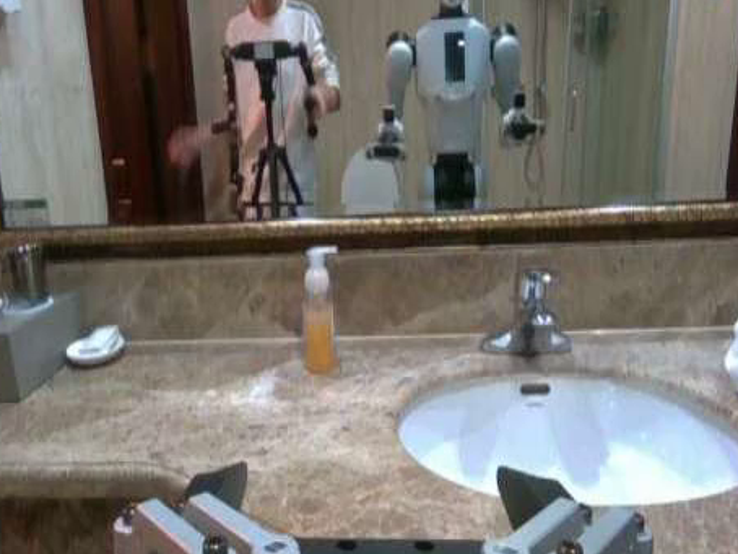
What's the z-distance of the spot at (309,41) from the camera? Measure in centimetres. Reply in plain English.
About 189.8 cm.

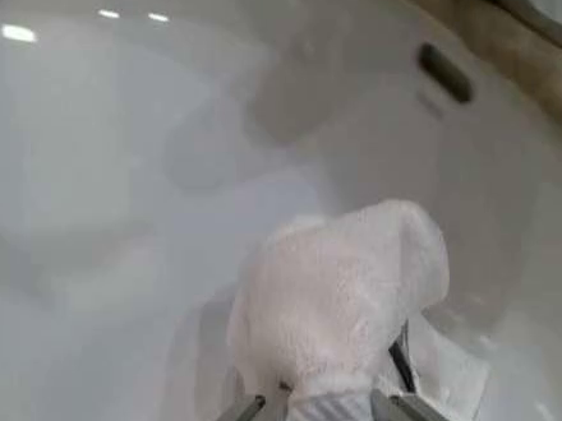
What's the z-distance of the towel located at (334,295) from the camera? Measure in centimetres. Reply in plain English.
About 17.3 cm.

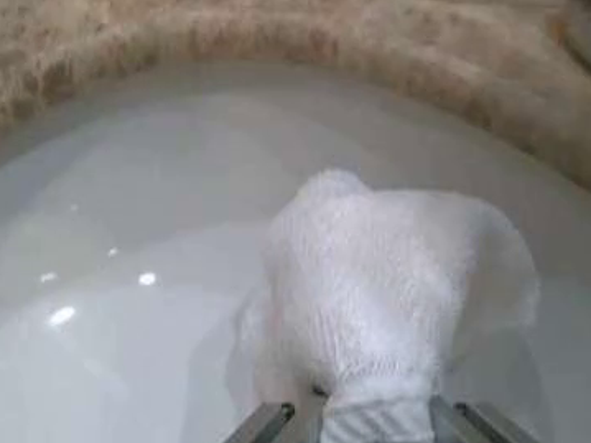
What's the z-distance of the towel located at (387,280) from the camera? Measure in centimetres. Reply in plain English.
About 17.4 cm.

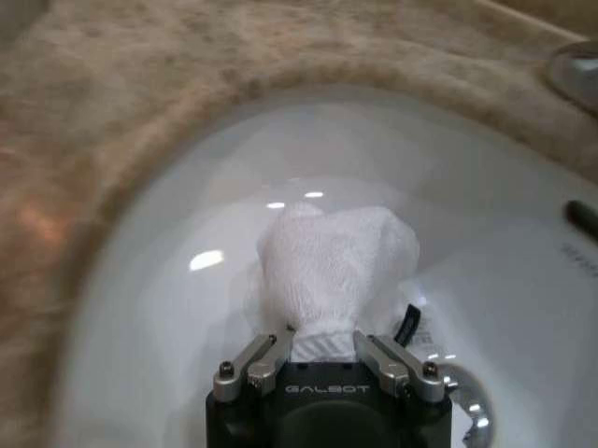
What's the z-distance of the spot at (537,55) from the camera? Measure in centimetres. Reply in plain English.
About 26.9 cm.

